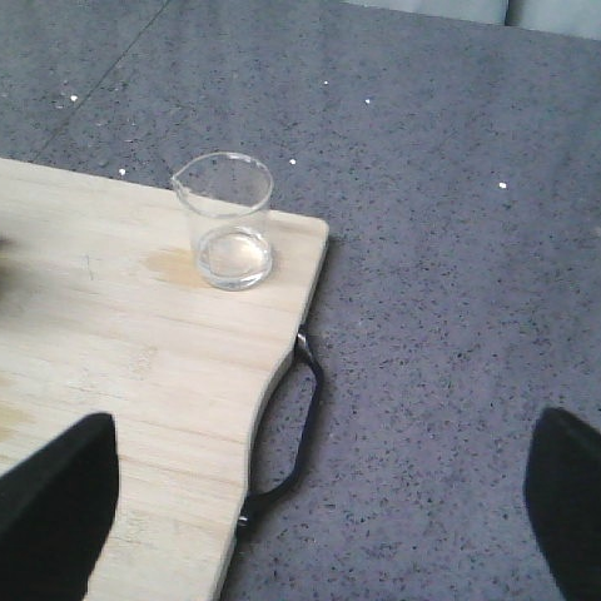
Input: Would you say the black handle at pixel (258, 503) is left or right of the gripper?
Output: Relative to the gripper, the black handle at pixel (258, 503) is on the left.
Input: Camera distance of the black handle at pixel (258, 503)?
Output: The camera is separated from the black handle at pixel (258, 503) by 26.8 cm.
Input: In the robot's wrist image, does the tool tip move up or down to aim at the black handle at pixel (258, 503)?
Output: To be aimed dead at the black handle at pixel (258, 503), I should move in my camera view down.
